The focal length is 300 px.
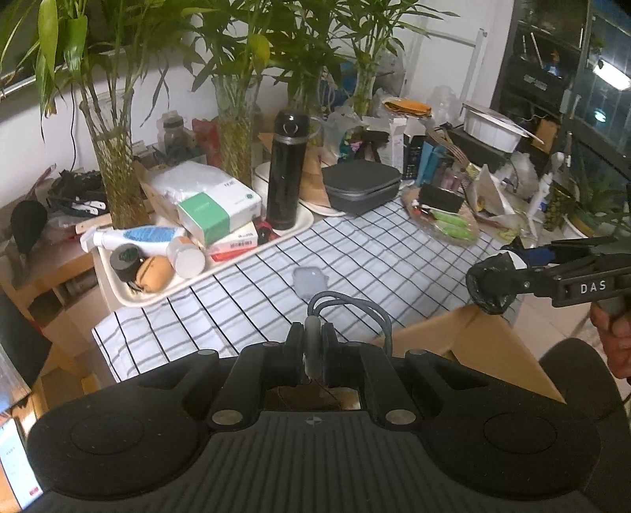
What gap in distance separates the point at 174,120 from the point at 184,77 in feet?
0.760

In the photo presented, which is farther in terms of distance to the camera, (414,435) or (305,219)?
(305,219)

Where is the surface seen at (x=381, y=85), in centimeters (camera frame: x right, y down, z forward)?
(34.4, -89.0, 125.2)

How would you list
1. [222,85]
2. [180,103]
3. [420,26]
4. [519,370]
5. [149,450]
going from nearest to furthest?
1. [149,450]
2. [519,370]
3. [222,85]
4. [180,103]
5. [420,26]

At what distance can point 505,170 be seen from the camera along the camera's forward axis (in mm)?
867

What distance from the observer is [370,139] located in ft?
2.548

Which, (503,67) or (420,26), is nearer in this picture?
(503,67)

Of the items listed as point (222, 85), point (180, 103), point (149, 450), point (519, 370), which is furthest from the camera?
point (180, 103)

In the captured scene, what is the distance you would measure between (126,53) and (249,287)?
1.510 ft

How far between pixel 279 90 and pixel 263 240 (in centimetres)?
88.4

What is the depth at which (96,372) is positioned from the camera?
0.679 m

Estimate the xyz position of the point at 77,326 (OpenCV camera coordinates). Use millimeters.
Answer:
(-707, 191, 652)

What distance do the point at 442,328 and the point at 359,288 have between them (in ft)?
0.803

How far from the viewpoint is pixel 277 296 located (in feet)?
1.565

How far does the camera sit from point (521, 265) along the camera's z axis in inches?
8.10

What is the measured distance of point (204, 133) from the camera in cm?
82.6

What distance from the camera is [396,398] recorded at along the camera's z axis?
6.7 cm

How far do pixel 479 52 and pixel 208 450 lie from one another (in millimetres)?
1555

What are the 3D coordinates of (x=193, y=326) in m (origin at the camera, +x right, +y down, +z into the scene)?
(-0.179, 0.096, 0.406)

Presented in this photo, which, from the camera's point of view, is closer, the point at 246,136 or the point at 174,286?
the point at 174,286

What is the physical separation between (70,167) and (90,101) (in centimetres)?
62.7

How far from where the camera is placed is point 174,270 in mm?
433

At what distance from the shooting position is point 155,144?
84.6 cm
